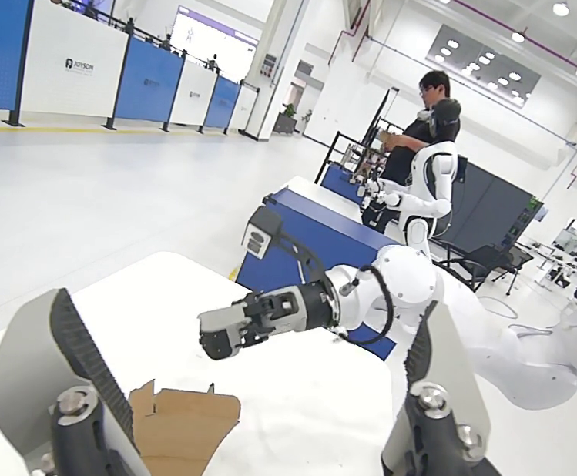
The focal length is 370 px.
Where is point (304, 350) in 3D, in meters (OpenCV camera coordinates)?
(0.034, 0.230, 0.735)

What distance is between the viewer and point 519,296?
16.903 ft

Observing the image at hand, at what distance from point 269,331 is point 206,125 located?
6.580 meters

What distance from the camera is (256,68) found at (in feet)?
22.215

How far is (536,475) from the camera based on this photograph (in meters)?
1.990

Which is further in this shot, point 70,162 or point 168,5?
point 168,5

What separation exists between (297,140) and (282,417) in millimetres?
7956

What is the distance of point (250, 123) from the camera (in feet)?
23.708

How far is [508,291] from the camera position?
5.244 m

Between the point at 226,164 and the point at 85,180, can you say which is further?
the point at 226,164

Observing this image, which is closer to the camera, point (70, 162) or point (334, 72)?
point (70, 162)

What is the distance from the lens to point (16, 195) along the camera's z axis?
2.247m

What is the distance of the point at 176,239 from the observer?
2.635m

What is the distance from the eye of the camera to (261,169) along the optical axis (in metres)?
5.974

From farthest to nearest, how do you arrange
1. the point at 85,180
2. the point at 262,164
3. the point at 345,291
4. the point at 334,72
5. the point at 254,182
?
the point at 334,72 → the point at 262,164 → the point at 254,182 → the point at 85,180 → the point at 345,291

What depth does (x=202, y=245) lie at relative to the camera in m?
2.720

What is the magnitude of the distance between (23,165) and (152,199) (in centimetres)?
92.5

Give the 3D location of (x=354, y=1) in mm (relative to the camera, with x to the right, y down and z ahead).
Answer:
(1245, -4439, 7673)

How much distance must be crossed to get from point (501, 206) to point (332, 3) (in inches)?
209.46

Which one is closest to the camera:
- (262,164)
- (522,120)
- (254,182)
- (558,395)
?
(558,395)

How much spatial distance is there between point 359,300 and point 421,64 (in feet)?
27.185

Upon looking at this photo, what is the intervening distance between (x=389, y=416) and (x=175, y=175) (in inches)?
146.36

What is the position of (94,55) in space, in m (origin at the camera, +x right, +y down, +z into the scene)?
(-1.943, -1.818, 3.908)
